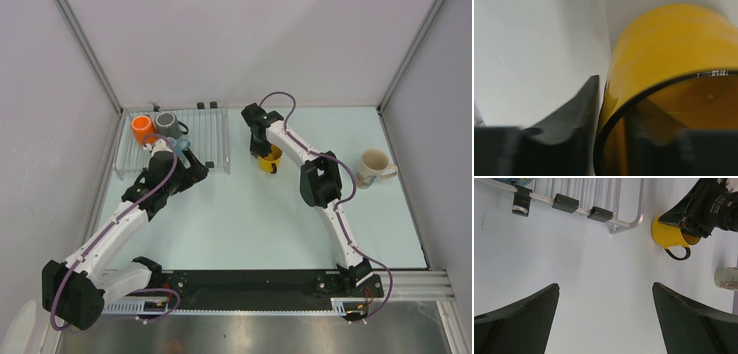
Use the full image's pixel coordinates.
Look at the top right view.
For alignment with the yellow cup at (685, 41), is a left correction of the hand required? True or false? False.
